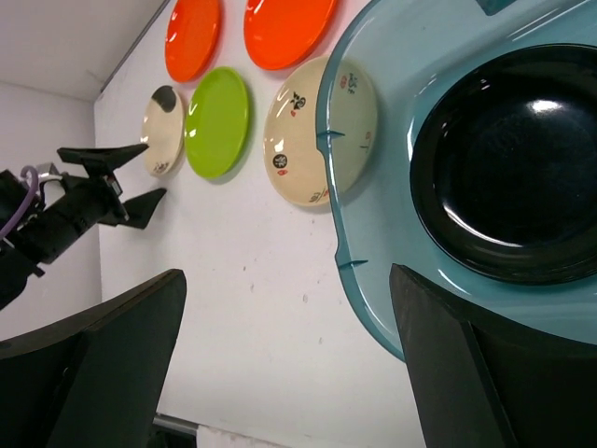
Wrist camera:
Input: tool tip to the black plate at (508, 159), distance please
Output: My estimate: 17.9 centimetres.
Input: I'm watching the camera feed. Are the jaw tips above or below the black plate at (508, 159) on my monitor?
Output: In the image, the jaw tips are below the black plate at (508, 159).
